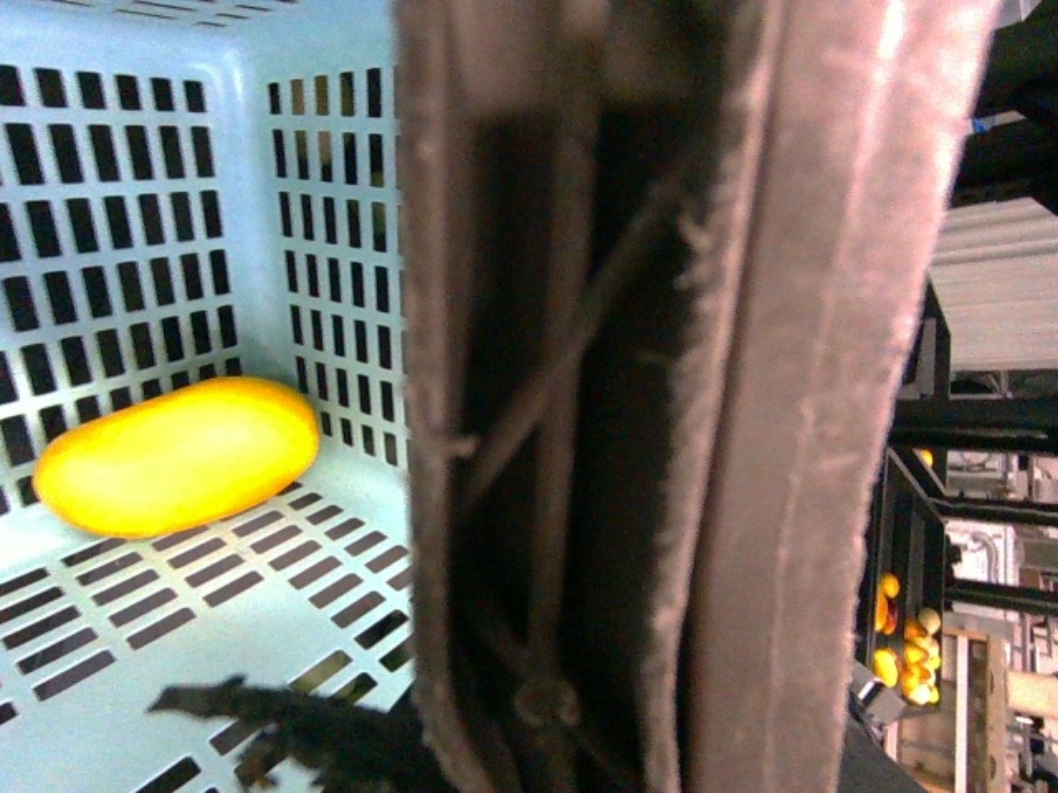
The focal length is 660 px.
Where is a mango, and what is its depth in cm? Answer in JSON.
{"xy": [172, 455], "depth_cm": 26.9}
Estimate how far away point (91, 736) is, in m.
0.060
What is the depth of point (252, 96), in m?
0.283
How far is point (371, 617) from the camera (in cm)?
24.7
